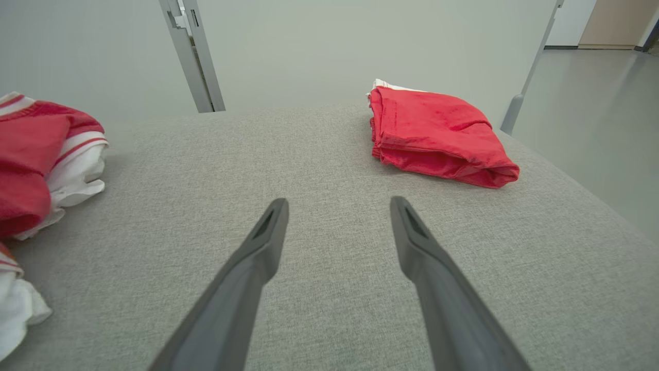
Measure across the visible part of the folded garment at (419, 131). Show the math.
True span ≈ 13.9 cm
Opposite edges: (370, 120), (505, 150)
Span in the image = sqrt((505 - 370)^2 + (150 - 120)^2) = 138 px
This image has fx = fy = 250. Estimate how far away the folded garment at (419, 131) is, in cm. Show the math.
Distance from the camera = focal length * true span / span in the image = 250 * 13.9 / 138 = 25.2 cm
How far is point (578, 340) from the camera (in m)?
0.159
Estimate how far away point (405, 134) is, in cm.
25.6
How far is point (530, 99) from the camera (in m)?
2.034
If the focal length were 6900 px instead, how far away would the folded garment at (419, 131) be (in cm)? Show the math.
Distance from the camera = focal length * true span / span in the image = 6900 * 13.9 / 138 = 695.0 cm
